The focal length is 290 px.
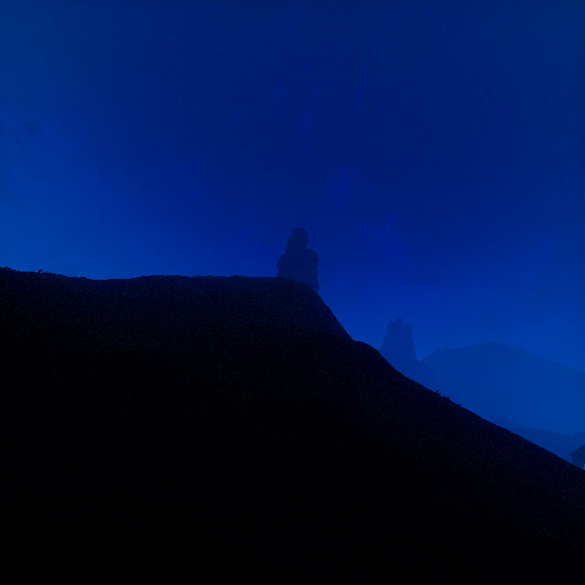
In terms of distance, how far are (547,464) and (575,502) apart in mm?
4654

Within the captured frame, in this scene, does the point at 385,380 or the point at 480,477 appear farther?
the point at 385,380

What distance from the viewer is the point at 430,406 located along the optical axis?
85.5ft

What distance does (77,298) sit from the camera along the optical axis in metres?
24.6

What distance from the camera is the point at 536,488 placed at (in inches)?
720

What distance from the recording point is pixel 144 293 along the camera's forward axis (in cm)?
3262

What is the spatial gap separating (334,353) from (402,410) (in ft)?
24.1

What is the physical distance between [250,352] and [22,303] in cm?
1523

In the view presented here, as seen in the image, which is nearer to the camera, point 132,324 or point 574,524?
point 574,524

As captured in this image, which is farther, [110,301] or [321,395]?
[110,301]

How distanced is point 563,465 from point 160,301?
1494 inches

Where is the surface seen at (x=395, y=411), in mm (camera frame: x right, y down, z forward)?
(8619, 9998, 24516)

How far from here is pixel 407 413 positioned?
960 inches

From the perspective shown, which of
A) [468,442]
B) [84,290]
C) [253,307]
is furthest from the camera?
[253,307]

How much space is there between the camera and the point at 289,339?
2514 centimetres

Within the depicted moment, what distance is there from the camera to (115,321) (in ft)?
79.2

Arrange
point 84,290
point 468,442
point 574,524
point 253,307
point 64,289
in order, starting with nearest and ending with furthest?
point 574,524
point 468,442
point 64,289
point 84,290
point 253,307

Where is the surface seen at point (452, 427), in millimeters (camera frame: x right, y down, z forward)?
(13188, 11084, 24047)

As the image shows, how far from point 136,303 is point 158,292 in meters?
6.43

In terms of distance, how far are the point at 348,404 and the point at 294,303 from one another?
22.2m

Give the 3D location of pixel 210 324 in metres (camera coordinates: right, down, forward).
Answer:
(-7.60, 3.01, 27.17)

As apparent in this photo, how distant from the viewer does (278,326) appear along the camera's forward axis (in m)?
29.0

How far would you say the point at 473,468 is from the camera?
17719mm
